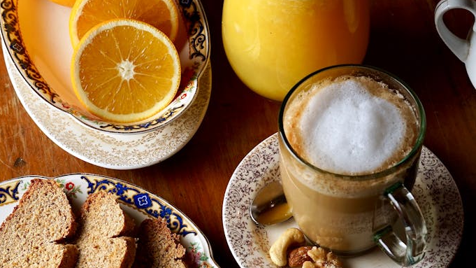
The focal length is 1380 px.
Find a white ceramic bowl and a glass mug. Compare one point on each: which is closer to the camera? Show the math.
White ceramic bowl: at (54, 45), depth ≈ 96.8 cm
Glass mug: at (354, 161), depth ≈ 80.3 cm
Depths: 80.3 < 96.8
Closer: glass mug
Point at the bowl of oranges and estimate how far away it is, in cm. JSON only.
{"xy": [102, 23], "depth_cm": 91.0}
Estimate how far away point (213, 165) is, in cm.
91.9
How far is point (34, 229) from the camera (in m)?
0.870
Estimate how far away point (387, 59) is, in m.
0.954
